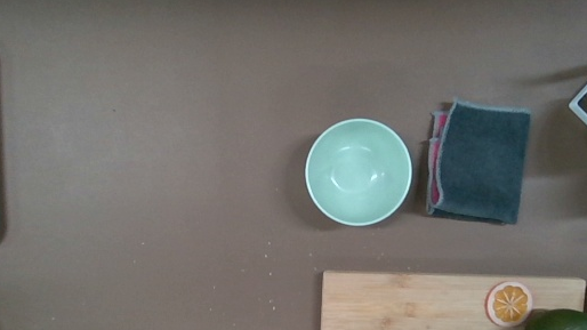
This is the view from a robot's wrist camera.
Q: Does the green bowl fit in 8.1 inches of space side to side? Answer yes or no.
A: Yes.
